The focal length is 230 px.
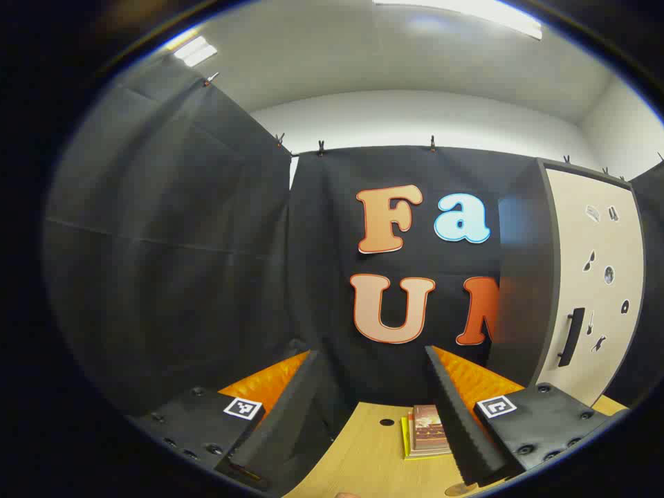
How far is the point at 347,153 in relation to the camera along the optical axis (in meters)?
1.03

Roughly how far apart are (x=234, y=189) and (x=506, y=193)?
35.75 inches

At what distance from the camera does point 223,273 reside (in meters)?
0.65

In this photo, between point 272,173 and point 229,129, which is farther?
point 272,173

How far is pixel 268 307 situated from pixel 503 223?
3.014 ft

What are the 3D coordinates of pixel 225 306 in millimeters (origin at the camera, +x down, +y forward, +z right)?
(205, 636, -352)

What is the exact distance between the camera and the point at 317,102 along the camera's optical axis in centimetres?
166.6

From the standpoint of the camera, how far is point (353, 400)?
84.4 centimetres

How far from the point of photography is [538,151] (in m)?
0.89

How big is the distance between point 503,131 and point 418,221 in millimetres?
1236

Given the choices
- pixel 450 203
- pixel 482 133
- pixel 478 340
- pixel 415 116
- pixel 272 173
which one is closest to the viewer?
pixel 478 340

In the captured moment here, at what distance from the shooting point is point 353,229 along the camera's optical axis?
0.94m

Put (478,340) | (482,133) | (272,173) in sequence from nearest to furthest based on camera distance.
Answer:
(478,340) < (272,173) < (482,133)

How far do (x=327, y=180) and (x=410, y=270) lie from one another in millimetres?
617

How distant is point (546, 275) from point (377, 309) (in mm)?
648

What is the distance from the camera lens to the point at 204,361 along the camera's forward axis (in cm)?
50.3

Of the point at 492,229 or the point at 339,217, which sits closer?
the point at 492,229

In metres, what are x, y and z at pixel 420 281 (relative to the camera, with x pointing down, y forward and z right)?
(0.145, 0.792, 0.339)

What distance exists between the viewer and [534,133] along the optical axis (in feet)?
2.96

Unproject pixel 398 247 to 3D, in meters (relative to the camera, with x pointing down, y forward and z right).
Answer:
(-0.005, 0.858, 0.267)

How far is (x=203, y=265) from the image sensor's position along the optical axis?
58.4cm

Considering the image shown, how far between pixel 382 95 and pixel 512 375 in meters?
2.19

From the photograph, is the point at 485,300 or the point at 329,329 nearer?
the point at 485,300
